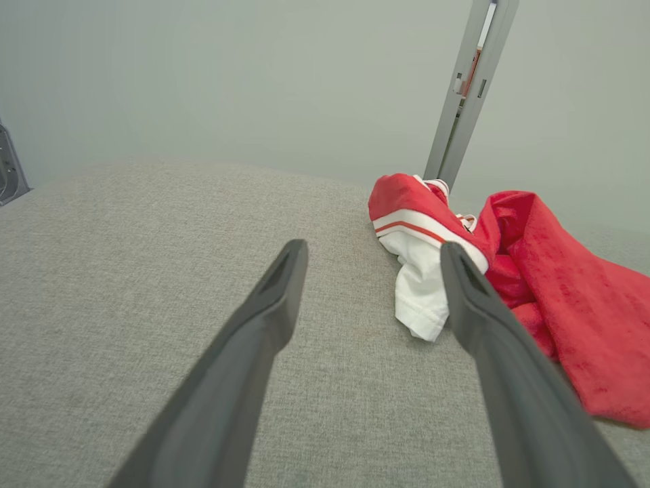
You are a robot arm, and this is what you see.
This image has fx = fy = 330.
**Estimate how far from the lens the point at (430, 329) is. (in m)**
Measured from the camera, the point at (430, 329) is 0.212 m away.

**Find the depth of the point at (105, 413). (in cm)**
The point at (105, 413) lies at roughly 18.3 cm from the camera.

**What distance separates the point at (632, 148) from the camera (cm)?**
The range from the camera to the point at (632, 148) is 63.1 cm.

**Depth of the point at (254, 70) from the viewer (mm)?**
In camera coordinates, the point at (254, 70) has a depth of 655 mm.

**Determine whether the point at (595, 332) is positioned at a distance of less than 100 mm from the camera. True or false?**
false

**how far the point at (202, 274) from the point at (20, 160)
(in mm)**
A straight line from the point at (202, 274) to the point at (20, 160) would be 878 mm long.

